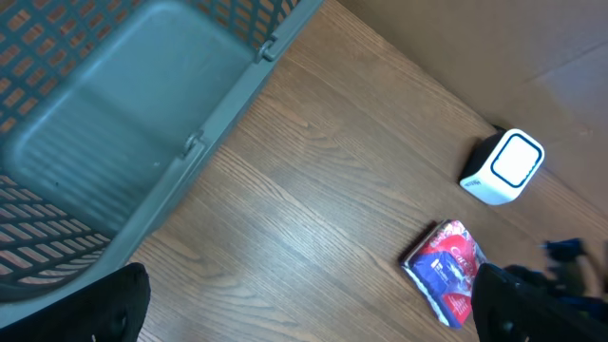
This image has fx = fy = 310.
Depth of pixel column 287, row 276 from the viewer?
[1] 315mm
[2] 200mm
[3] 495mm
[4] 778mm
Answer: 3
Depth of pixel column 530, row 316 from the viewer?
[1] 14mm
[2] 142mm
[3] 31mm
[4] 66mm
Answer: 4
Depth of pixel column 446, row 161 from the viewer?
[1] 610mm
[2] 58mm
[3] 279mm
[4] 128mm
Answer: 1
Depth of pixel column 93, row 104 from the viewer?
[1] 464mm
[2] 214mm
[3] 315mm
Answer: 1
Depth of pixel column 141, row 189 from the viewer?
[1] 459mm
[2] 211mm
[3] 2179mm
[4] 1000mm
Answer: 1
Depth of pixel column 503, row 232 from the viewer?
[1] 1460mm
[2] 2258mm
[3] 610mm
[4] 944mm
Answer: 3
